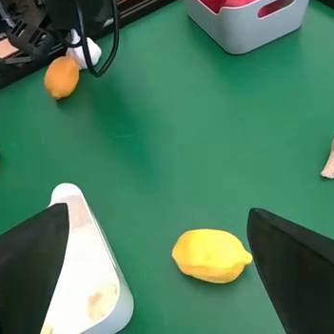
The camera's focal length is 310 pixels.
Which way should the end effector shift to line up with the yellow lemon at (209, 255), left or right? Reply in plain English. Right, as far as I can tell.
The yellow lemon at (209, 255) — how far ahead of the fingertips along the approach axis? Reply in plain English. That'd be 13.0 cm.
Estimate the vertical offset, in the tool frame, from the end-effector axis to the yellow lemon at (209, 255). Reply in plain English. Moving 11.5 cm down aligns it.
